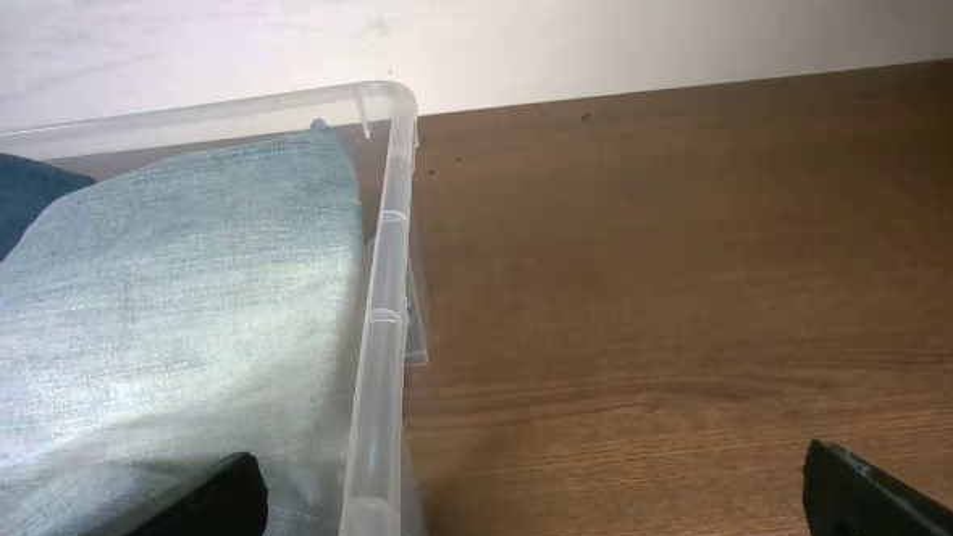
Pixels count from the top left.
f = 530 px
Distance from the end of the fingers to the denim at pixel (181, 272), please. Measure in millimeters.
170 millimetres.
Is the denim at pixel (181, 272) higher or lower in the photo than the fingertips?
Higher.
